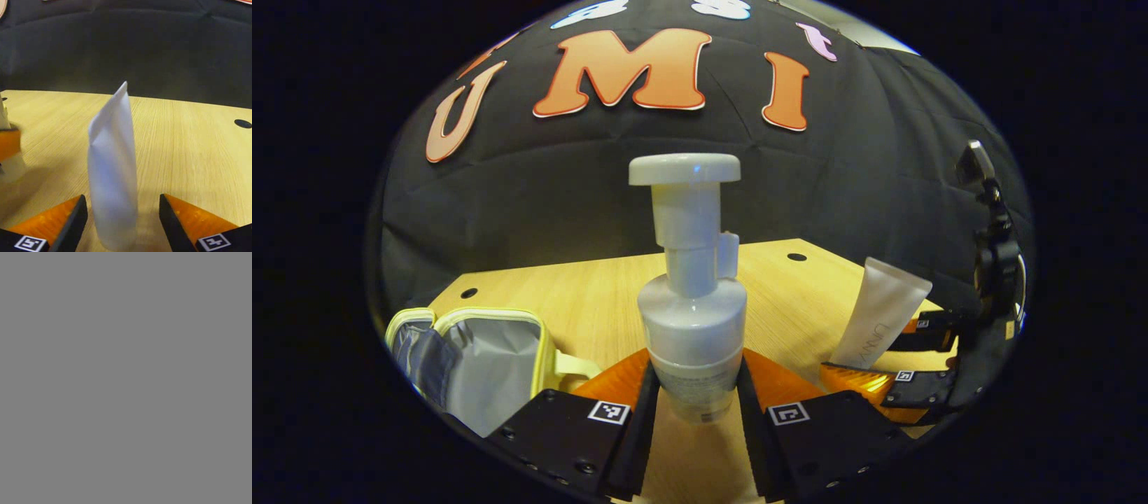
Check which of the point at (230, 142) and the point at (244, 164) is farther from the camera.
The point at (230, 142) lies farther out.
The tabletop at (207, 149) closer than 50 cm to the lens? Return a boolean.
True
What's the camera depth reading for the point at (188, 165)?
Depth: 28.8 cm.
Estimate how far the point at (230, 142) lies from the tabletop at (207, 149) in the physical scene.
It comes to 7.3 cm.
